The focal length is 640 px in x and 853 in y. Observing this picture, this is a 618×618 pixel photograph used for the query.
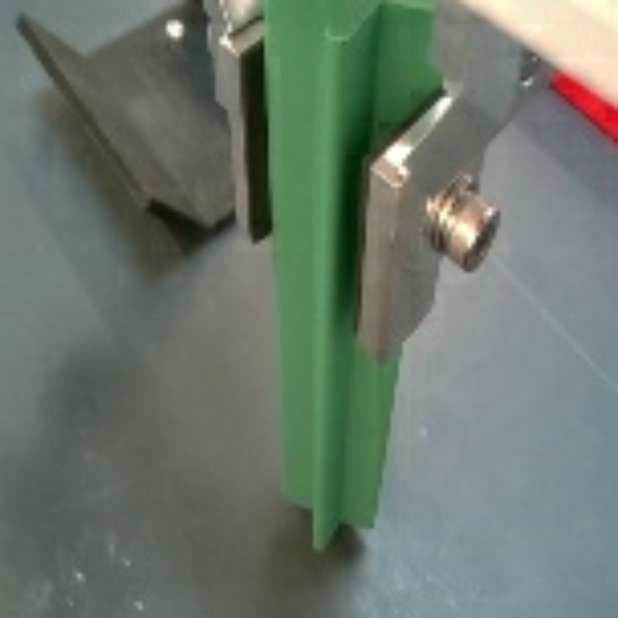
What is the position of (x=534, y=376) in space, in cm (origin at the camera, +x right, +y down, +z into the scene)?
(9.7, 2.2, 27.2)

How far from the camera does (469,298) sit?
0.952 feet

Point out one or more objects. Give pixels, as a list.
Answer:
- peg (331,270)

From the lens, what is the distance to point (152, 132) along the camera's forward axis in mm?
325

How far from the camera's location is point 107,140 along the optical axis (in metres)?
0.278

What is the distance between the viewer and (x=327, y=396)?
0.551ft

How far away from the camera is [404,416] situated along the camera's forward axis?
26.0 cm

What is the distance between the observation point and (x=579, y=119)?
0.350 meters

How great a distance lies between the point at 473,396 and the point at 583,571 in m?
0.066

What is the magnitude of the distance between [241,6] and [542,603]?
0.614 ft

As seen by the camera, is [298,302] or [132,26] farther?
[132,26]

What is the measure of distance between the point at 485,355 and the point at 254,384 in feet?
0.330

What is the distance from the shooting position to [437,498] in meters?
0.244

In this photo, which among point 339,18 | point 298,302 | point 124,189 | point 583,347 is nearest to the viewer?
point 339,18

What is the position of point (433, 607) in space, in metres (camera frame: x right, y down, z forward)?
(0.045, 0.081, 0.224)

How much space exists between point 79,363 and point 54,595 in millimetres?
76

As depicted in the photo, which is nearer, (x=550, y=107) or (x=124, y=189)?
(x=124, y=189)

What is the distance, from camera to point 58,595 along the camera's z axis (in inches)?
8.70
